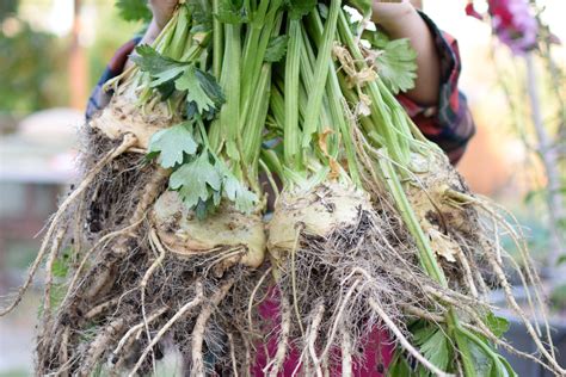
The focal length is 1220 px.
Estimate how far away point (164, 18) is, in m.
1.18
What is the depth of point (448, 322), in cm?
103.6
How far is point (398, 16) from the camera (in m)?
1.20
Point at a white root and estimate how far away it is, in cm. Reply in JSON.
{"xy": [508, 285], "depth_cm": 109.0}
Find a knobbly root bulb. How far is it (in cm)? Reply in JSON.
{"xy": [210, 233], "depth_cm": 108.0}
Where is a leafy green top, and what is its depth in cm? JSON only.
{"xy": [198, 171], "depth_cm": 105.1}
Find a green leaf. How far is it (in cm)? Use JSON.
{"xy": [394, 61], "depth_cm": 119.4}
